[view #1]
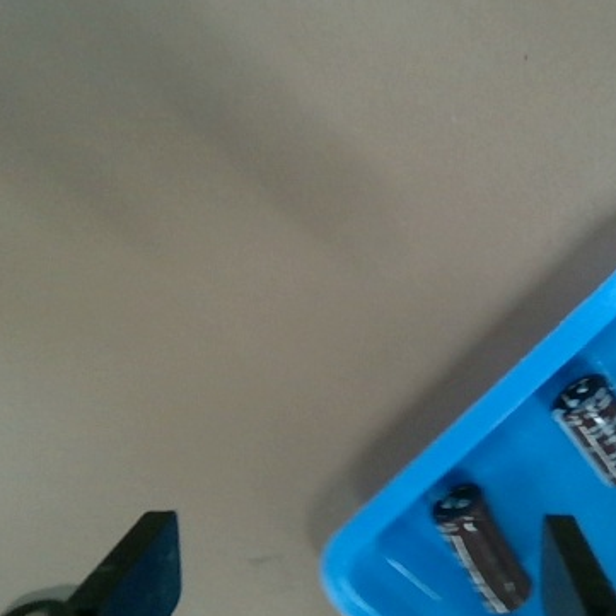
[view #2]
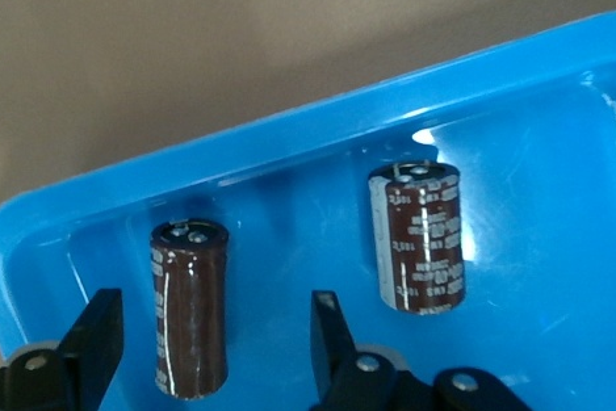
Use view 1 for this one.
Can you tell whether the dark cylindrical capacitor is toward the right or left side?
Right
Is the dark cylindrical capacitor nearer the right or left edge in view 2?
Left
